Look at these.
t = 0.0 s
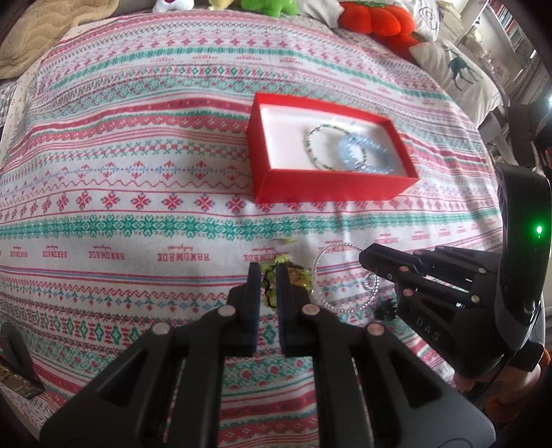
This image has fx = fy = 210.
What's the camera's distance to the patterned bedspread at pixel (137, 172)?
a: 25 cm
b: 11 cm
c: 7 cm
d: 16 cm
d
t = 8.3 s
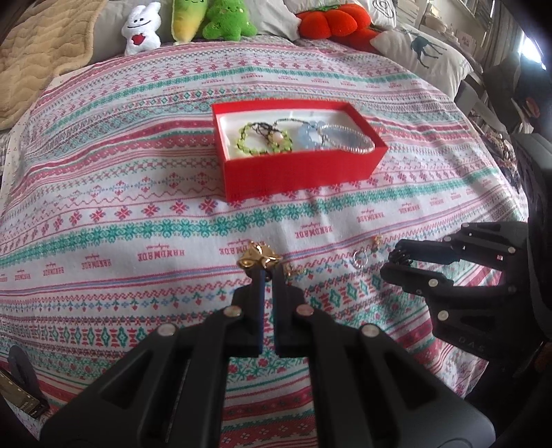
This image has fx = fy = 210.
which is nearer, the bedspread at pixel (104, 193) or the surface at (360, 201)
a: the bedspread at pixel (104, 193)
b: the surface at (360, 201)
a
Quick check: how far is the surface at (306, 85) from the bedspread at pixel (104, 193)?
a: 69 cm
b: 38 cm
b
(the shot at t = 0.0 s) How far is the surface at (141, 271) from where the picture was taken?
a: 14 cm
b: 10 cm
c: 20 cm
a
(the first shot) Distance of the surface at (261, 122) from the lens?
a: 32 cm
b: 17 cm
b
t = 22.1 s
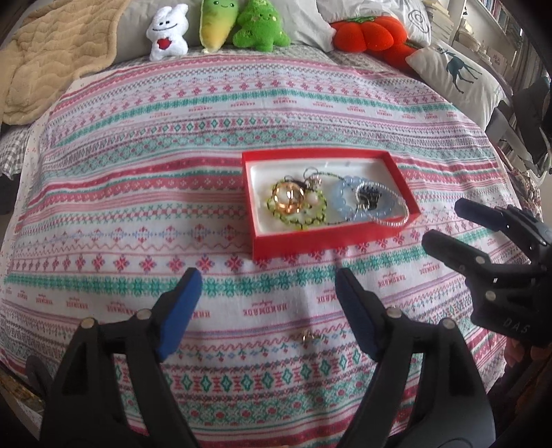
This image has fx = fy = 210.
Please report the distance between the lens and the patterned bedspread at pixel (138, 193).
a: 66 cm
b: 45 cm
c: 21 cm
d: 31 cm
c
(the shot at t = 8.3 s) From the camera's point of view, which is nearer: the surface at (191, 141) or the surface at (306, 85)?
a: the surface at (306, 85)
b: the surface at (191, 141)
b
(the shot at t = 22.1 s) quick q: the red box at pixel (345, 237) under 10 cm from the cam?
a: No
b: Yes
a
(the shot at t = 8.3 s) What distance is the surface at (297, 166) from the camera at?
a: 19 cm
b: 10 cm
a
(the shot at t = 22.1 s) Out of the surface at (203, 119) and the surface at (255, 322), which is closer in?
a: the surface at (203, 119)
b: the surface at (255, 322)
b
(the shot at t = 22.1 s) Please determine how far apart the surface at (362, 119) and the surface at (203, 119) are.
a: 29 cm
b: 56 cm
a
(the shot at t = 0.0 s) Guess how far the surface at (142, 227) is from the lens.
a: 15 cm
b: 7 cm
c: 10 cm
a
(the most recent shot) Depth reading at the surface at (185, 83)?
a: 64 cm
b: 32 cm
b
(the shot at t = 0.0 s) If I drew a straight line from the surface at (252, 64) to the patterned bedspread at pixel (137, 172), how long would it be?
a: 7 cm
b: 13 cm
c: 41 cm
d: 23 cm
d
